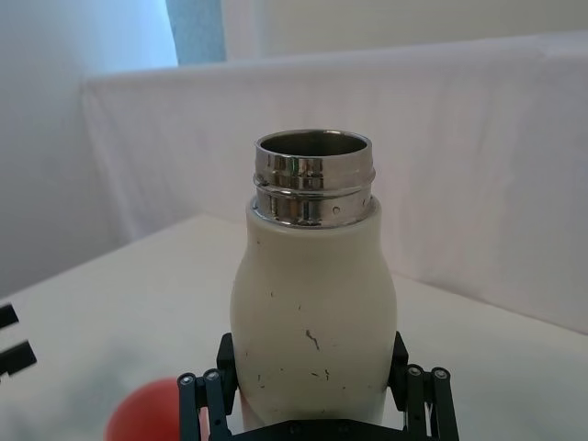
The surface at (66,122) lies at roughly 88 centimetres from the camera.
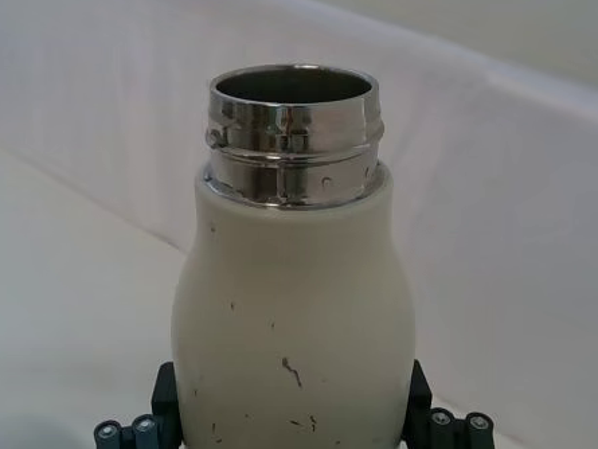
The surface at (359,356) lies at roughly 13 centimetres from the camera.
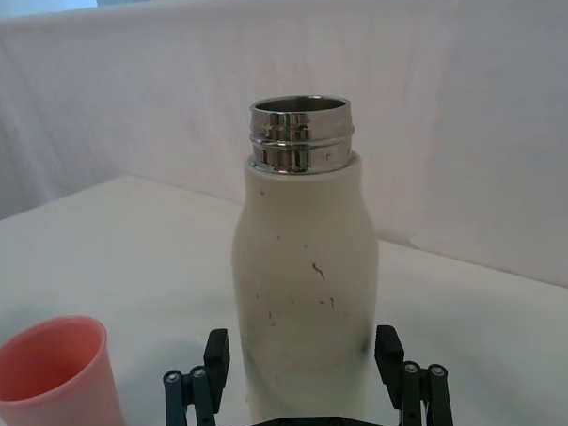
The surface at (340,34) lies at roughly 41 centimetres from the camera.
